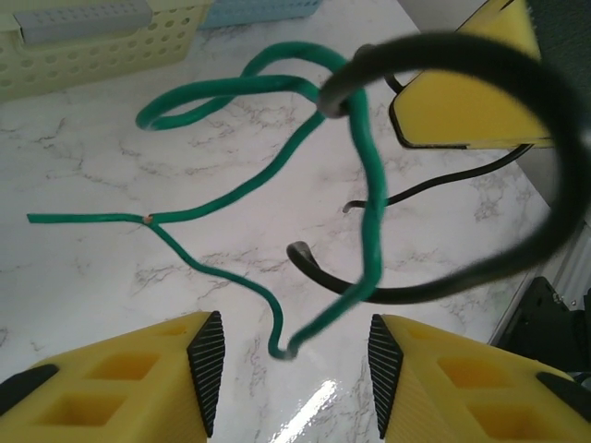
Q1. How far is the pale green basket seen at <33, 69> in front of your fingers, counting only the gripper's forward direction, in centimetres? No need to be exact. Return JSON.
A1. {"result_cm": 19}

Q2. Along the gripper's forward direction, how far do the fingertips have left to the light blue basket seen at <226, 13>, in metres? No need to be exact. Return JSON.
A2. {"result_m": 0.34}

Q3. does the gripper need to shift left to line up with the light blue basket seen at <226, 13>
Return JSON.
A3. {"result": true}

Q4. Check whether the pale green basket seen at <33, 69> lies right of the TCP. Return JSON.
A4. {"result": false}

